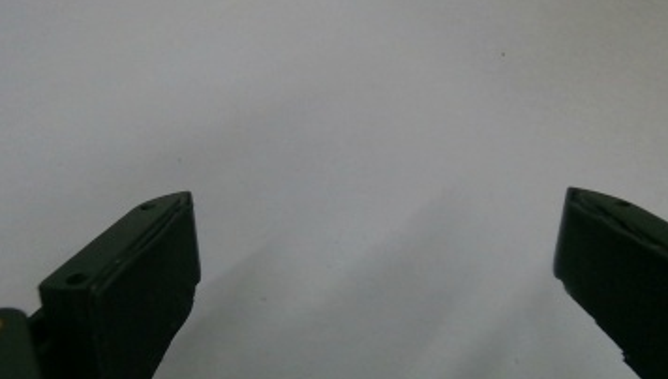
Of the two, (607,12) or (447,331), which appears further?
(607,12)

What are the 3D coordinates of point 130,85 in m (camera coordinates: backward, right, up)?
(-0.157, -0.079, 0.040)

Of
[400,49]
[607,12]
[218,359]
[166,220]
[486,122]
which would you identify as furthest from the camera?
[607,12]

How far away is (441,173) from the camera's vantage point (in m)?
0.147

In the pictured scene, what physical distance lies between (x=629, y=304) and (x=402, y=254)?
0.063 meters

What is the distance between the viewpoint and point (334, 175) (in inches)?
5.61

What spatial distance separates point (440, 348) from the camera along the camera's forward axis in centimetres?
11.3

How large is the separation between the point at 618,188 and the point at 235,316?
0.468 ft

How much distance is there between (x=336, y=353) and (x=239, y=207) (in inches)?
2.14

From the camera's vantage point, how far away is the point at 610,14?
21.6 cm

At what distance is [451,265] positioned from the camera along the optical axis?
12.8 cm

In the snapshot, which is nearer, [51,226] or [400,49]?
[51,226]

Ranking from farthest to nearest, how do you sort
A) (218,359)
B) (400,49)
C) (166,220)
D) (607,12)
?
(607,12), (400,49), (218,359), (166,220)

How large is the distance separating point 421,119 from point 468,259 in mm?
60

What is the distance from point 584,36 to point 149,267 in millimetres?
225

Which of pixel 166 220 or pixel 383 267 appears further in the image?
pixel 383 267

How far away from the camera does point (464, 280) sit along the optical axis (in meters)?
0.125

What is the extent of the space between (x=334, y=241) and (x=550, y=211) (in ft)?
0.254

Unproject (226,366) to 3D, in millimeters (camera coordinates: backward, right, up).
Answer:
(-106, -28, -46)

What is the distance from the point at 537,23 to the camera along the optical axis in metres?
0.205

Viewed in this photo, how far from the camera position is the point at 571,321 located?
4.75 inches

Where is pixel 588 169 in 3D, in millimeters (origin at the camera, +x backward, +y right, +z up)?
(-154, 97, 8)

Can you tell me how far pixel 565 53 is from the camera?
7.61 inches
